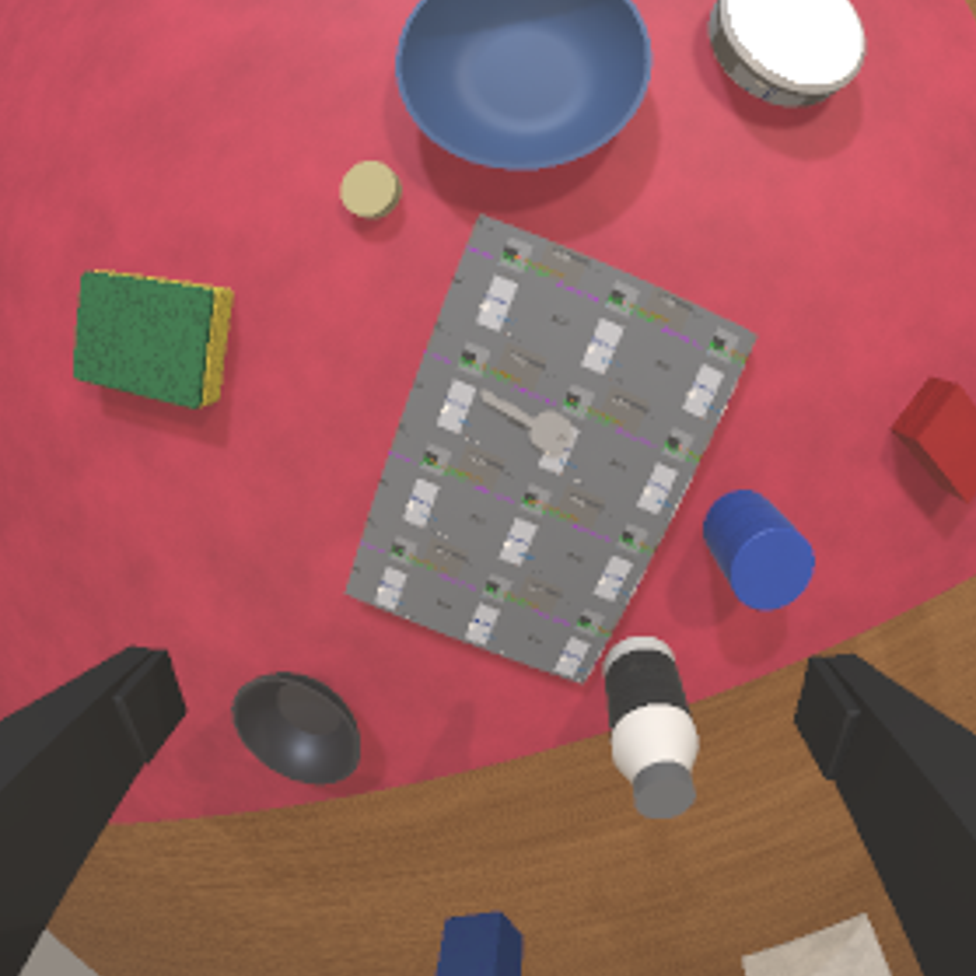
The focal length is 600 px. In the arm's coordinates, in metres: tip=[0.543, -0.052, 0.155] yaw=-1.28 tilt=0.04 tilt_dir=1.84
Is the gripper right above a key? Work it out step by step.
Key: pixel (540, 425)
Spot straight below the gripper: (532, 422)
Offset right in the picture: about 0.004 m
Offset up in the picture: about -0.001 m
Picture right, in the arm's axes = (cos(yaw), sin(yaw)) = (cos(-1.28), sin(-1.28)) = (0.287, -0.958)
Picture up, in the arm's axes = (-sin(yaw), cos(yaw)) = (0.958, 0.287)
Move = offset right * picture right + offset up * picture up = 0.004 * (0.287, -0.958) + (-0.001) * (0.958, 0.287) = (0.000, -0.004) m
Target = tip + move = (0.543, -0.052) + (0.000, -0.004) = (0.543, -0.056) m
Length of the move = sqrt(0.000^2 + (-0.004)^2) = 0.004 m
Lined up (within 0.02 m)? 0.004 < 0.02, so yes
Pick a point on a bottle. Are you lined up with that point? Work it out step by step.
Bottle: pixel (652, 725)
Spot straight below the gripper: (532, 422)
Offset right in the picture: about 0.063 m
Offset up in the picture: about -0.143 m
Picture right, in the arm's axes = (cos(yaw), sin(yaw)) = (cos(-1.28), sin(-1.28)) = (0.287, -0.958)
Picture up, in the arm's axes = (-sin(yaw), cos(yaw)) = (0.958, 0.287)
Move = offset right * picture right + offset up * picture up = 0.063 * (0.287, -0.958) + (-0.143) * (0.958, 0.287) = (-0.119, -0.101) m
Target = tip + move = (0.543, -0.052) + (-0.119, -0.101) = (0.424, -0.153) m
Length of the move = sqrt((-0.119)^2 + (-0.101)^2) = 0.156 m
Lined up (within 0.02 m)? 0.156 >= 0.02, so no
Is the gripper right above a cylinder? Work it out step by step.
Cylinder: pixel (757, 550)
Spot straight below the gripper: (532, 422)
Offset right in the picture: about 0.112 m
Offset up in the picture: about -0.054 m
Picture right, in the arm's axes = (cos(yaw), sin(yaw)) = (cos(-1.28), sin(-1.28)) = (0.287, -0.958)
Picture up, in the arm's axes = (-sin(yaw), cos(yaw)) = (0.958, 0.287)
Move = offset right * picture right + offset up * picture up = 0.112 * (0.287, -0.958) + (-0.054) * (0.958, 0.287) = (-0.020, -0.123) m
Target = tip + move = (0.543, -0.052) + (-0.020, -0.123) = (0.523, -0.175) m
Length of the move = sqrt((-0.020)^2 + (-0.123)^2) = 0.125 m
Lined up (within 0.02 m)? 0.125 >= 0.02, so no
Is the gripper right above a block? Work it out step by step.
Block: pixel (949, 439)
Spot straight below the gripper: (532, 422)
Offset right in the picture: about 0.243 m
Offset up in the picture: about -0.002 m
Picture right, in the arm's axes = (cos(yaw), sin(yaw)) = (cos(-1.28), sin(-1.28)) = (0.287, -0.958)
Picture up, in the arm's axes = (-sin(yaw), cos(yaw)) = (0.958, 0.287)
Move = offset right * picture right + offset up * picture up = 0.243 * (0.287, -0.958) + (-0.002) * (0.958, 0.287) = (0.068, -0.233) m
Target = tip + move = (0.543, -0.052) + (0.068, -0.233) = (0.611, -0.285) m
Length of the move = sqrt(0.068^2 + (-0.233)^2) = 0.243 m
Lined up (within 0.02 m)? 0.243 >= 0.02, so no
